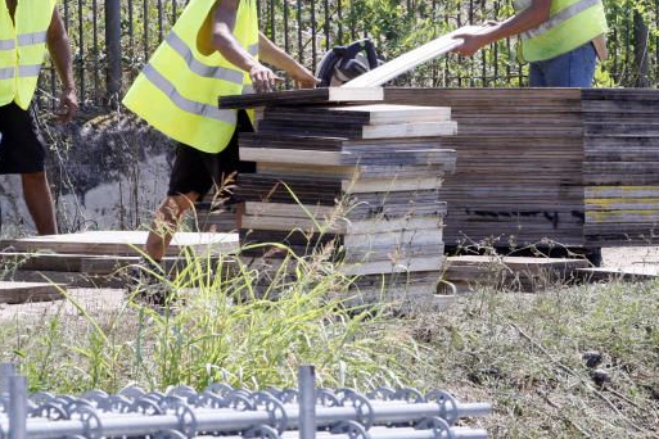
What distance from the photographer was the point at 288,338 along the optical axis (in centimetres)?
1317

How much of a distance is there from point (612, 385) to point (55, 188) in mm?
8545

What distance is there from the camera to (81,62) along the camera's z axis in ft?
79.9

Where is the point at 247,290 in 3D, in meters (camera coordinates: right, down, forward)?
(-0.32, 0.28, 15.12)

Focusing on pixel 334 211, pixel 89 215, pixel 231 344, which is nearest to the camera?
pixel 231 344

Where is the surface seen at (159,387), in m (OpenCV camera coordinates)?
(-0.55, 0.55, 12.69)

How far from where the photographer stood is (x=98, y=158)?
78.7 ft

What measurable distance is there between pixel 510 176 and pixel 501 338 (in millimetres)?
3285

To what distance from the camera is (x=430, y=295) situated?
16.5 meters

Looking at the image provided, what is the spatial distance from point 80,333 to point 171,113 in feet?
10.5

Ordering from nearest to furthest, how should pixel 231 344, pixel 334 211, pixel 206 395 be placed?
pixel 206 395 → pixel 231 344 → pixel 334 211

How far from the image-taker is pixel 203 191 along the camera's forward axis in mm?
17966

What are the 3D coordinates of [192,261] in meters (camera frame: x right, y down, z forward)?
(-0.56, 0.17, 15.79)

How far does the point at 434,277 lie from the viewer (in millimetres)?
16576

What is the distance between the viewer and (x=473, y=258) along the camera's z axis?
18.3 metres

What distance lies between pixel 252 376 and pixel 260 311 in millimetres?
660

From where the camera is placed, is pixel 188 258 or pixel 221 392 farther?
pixel 188 258

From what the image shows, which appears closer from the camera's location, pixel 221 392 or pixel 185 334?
pixel 221 392

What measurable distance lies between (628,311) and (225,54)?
2.10 meters

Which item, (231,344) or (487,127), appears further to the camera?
(487,127)

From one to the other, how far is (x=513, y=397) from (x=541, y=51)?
18.5 feet

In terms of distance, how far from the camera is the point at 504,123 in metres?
18.9

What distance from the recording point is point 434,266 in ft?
54.2
